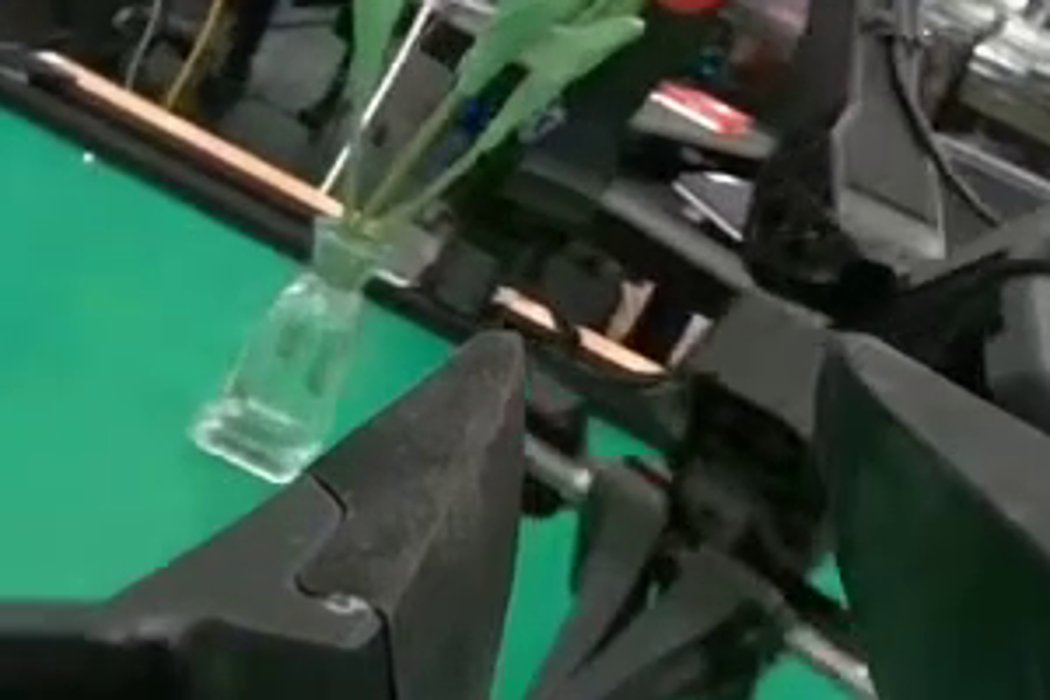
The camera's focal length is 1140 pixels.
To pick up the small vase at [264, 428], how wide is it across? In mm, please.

Somewhere near 45 millimetres.

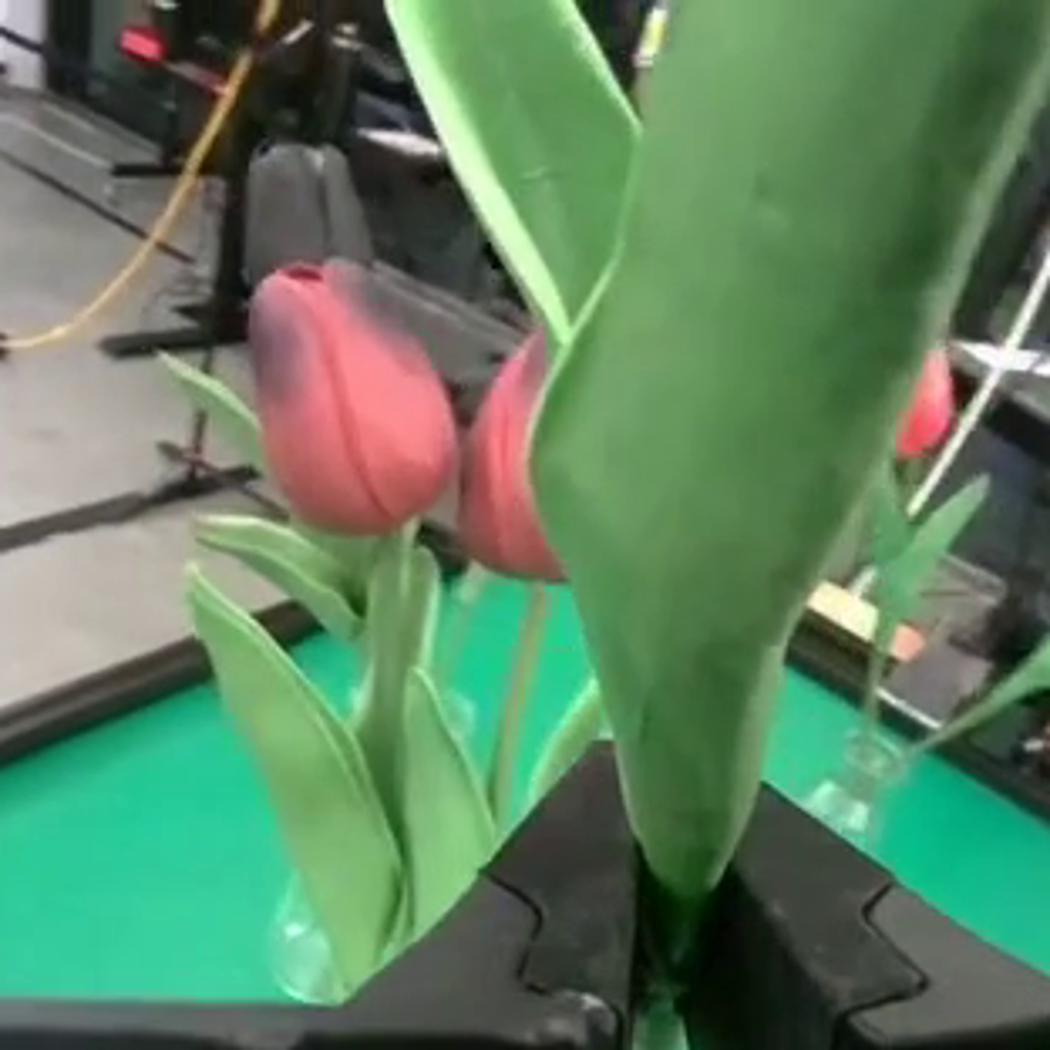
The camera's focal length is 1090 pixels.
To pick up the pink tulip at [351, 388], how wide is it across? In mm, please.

Somewhere near 29 millimetres.

